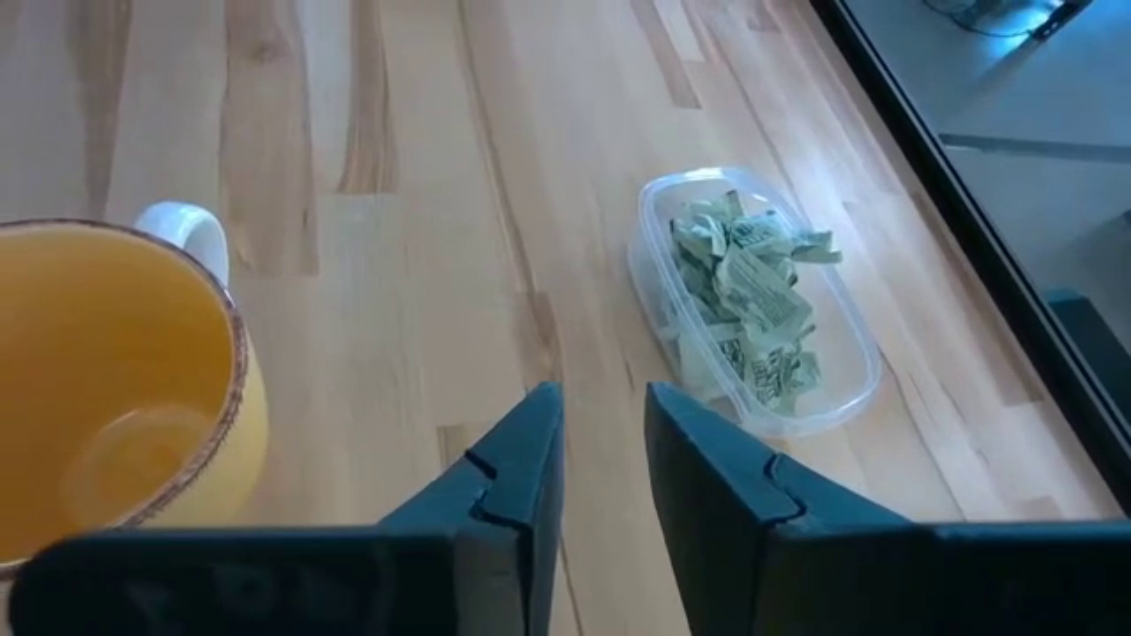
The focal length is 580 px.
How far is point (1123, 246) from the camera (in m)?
2.149
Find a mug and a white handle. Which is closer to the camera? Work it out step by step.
Mug: at (131, 382), depth ≈ 19.8 cm
White handle: at (182, 223), depth ≈ 17.7 cm
Comparison: 17.7 < 19.8
Answer: white handle
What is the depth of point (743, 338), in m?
0.286
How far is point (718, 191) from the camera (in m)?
0.326
